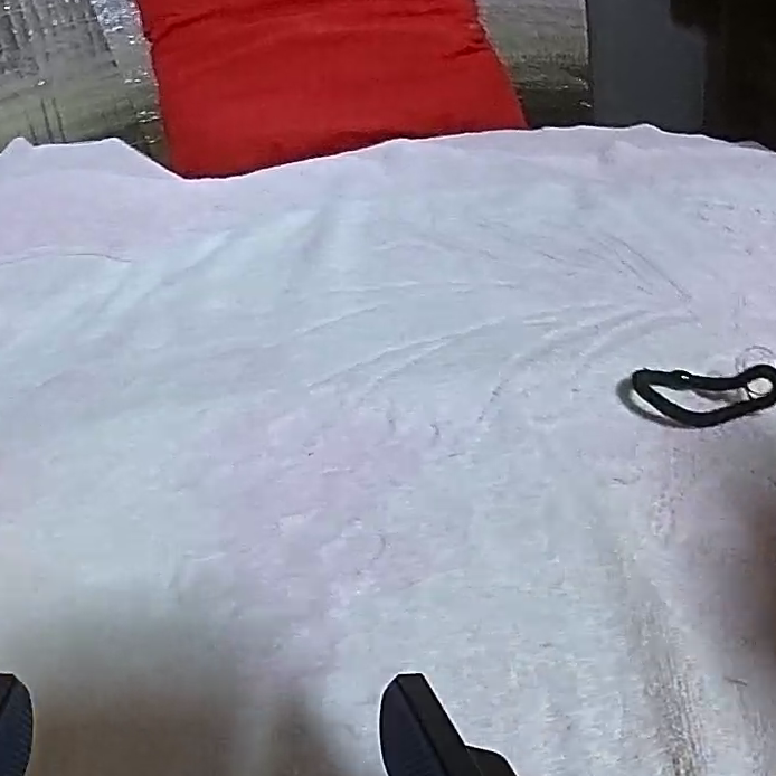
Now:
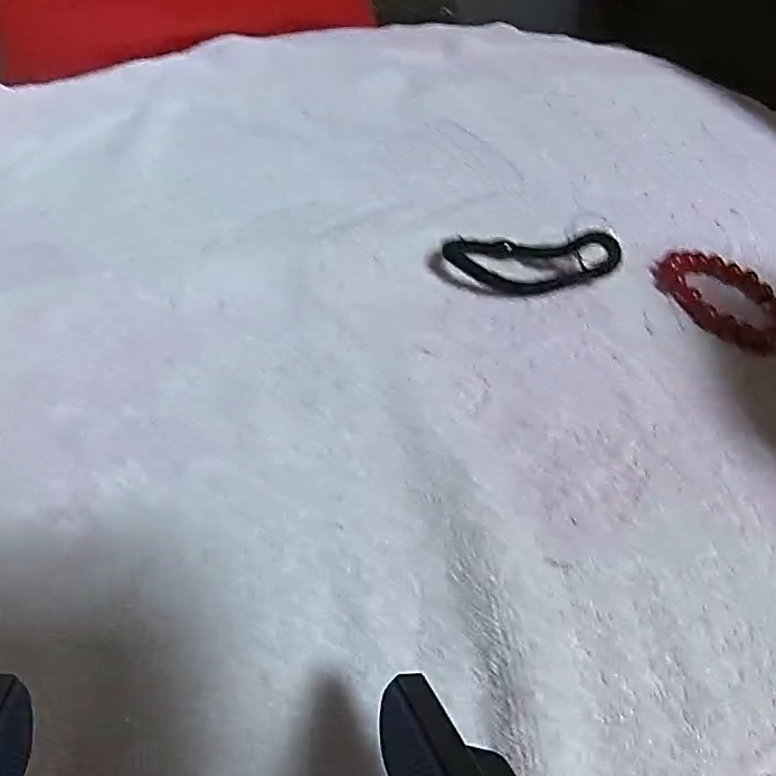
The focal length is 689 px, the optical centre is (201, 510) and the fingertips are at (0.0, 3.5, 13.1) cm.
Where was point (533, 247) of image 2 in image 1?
[708, 378]
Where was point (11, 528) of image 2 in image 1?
[249, 632]
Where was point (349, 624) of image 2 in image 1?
[564, 732]
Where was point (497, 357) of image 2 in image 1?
[680, 486]
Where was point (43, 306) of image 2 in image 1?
[262, 415]
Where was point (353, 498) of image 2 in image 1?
[566, 619]
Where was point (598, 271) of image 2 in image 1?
[763, 401]
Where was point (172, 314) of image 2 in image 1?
[391, 433]
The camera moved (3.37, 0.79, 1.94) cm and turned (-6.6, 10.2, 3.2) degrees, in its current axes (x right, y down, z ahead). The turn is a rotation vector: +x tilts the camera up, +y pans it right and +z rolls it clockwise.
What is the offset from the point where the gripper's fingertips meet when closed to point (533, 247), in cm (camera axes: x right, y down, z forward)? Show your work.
Match in image 1: (708, 378)
Lens distortion: large, but it mostly cancels out here
With the camera's turn undone = (708, 378) rotated by (6.6, -10.2, -3.2) degrees = (541, 289)
Parallax in y = 289 - 247 = 42 px
Pixels from centre = 289 - 510 = -221 px
Depth = (focal length × move down - pixels from centre × move ahead) / parallax = (689 × 0.79 - (-221) × 1.94) / 42 = (544.31 - (-428.74)) / 42 = 973.05 / 42 = 23.2 cm
Right of the camera ≈ 13.0 cm
Down from the camera ≈ -10.3 cm
Offset = (right, down, depth) - fingertips = (13.0, -10.3, 23.2) - (0.0, 3.5, 13.1) = (13.0, -13.8, 10.1) cm
Is that point where the fingertips would close? no
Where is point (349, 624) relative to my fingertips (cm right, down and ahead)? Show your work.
Match in image 1: (564, 732)
Lens distortion: too large to triangulate
Depth by eye ≈ 15.8 cm
Right of the camera = (x - centre x) × depth / focal length = (349 - 201) × 15.8 / 689 = 3.4 cm
Down from the camera = (y - centre y) × depth / focal length = (624 - 510) × 15.8 / 689 = 2.6 cm
Offset = (right, down, depth) - fingertips = (3.4, 2.6, 15.8) - (0.0, 3.5, 13.1) = (3.4, -0.9, 2.7) cm
Is that point where the fingertips would close? no
